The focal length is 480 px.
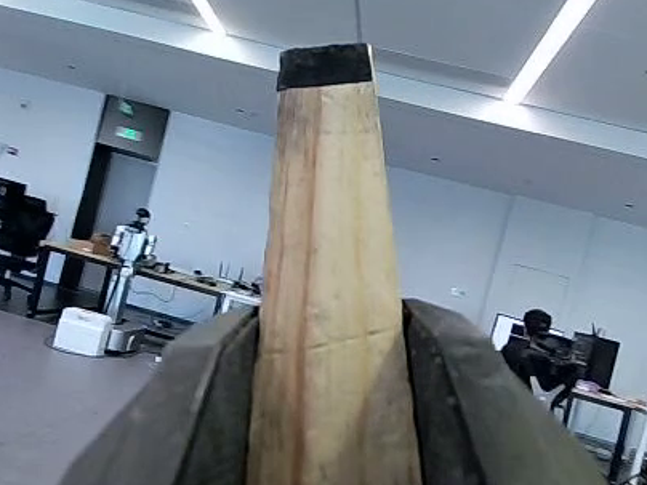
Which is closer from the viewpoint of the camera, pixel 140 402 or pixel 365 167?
pixel 140 402

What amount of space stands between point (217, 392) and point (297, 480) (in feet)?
0.067

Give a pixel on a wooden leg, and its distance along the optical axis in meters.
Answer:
(317,365), 0.083 meters

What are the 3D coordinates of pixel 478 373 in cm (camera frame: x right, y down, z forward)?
(2.2, 1.9, 6.9)

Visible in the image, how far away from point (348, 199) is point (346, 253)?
0.50 inches

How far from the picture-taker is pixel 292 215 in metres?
0.099

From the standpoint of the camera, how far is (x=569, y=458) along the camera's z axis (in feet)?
0.190

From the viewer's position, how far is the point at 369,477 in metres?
0.075

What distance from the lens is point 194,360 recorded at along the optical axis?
7.6 cm

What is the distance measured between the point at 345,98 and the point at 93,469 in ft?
0.280

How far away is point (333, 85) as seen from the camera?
0.369ft

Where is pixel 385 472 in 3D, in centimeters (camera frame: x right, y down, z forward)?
(1.0, 3.7, 7.5)

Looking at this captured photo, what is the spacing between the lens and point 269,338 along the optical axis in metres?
0.086

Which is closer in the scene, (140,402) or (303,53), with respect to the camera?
(140,402)

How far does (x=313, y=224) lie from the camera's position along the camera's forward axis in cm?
9.5

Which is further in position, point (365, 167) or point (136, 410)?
point (365, 167)

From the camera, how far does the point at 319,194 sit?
0.099 meters

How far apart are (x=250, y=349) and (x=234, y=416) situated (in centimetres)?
1.2
